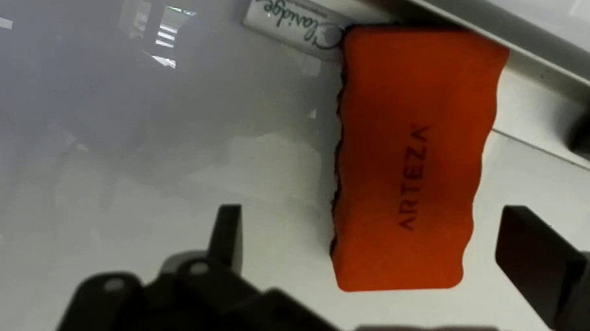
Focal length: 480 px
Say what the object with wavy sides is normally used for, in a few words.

Wiping a whiteboard clean

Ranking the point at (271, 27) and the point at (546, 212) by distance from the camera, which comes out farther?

The point at (546, 212).

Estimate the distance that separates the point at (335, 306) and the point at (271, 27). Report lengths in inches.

About 5.8 inches.

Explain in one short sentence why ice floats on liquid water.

Ice floats because it is less dense than liquid water.

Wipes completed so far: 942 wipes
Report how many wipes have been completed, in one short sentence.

942 wipes have been completed so far.

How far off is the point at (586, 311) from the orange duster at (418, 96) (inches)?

About 3.7 inches.

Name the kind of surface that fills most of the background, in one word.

Whiteboard

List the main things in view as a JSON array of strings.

["orange-red eraser", "whiteboard", "whiteboard ledge", "Claridge label", "black gripper fingers"]

